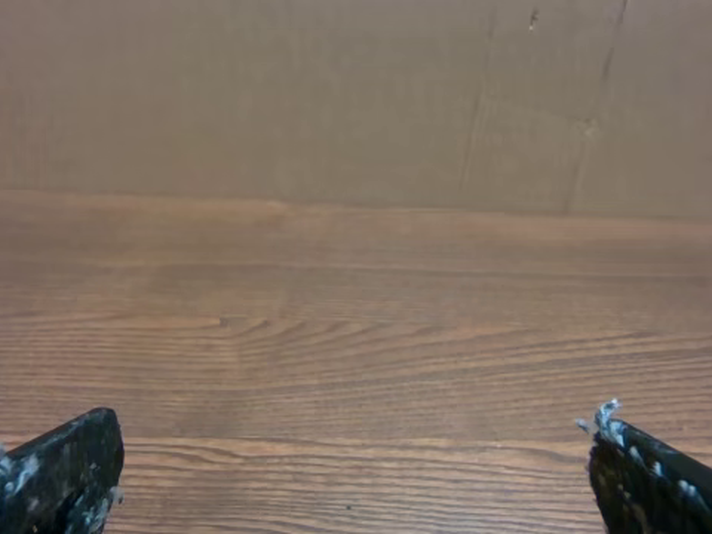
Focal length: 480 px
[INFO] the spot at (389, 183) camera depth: 619 mm
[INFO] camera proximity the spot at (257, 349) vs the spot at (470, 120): the spot at (257, 349)
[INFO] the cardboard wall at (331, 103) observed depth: 570 mm
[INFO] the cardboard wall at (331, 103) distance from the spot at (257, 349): 329 mm
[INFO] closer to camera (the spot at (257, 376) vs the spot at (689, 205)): the spot at (257, 376)
